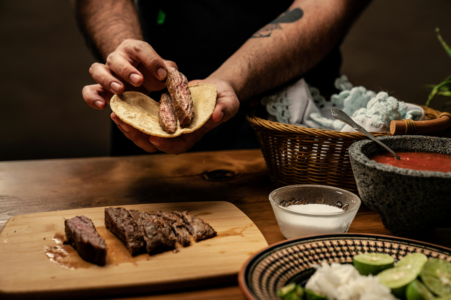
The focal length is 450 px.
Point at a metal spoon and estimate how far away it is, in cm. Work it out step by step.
Location: (359, 129)
Edges: (331, 109), (400, 157)
Size in the image = √((400 − 331)² + (157 − 109)²) = 84 px
Actual size ≈ 11.7 cm
Distance from the camera = focal length × actual size ÷ size in the image = 450 × 11.7 ÷ 84 = 62.7 cm
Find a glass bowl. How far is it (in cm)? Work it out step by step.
Location: (314, 218)
Edges: (273, 209), (357, 209)
Size in the image = 357 − 273 = 84 px
Actual size ≈ 10.4 cm
Distance from the camera = focal length × actual size ÷ size in the image = 450 × 10.4 ÷ 84 = 55.7 cm
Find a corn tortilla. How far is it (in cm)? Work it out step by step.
Location: (150, 107)
Edges: (115, 113), (214, 106)
Size in the image = √((214 − 115)² + (113 − 106)²) = 99 px
Actual size ≈ 14.6 cm
Distance from the camera = focal length × actual size ÷ size in the image = 450 × 14.6 ÷ 99 = 66.4 cm
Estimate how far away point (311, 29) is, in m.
0.82
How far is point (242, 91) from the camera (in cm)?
77.3
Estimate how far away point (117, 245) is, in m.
0.54
